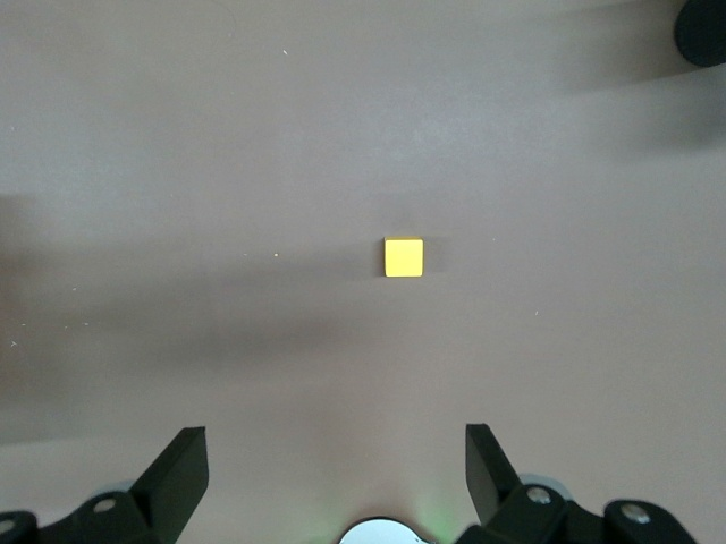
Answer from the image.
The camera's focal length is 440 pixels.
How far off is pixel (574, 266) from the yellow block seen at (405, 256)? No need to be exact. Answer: 254 millimetres
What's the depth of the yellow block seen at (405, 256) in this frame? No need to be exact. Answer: 588 millimetres
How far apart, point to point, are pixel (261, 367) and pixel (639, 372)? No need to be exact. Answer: 578 millimetres
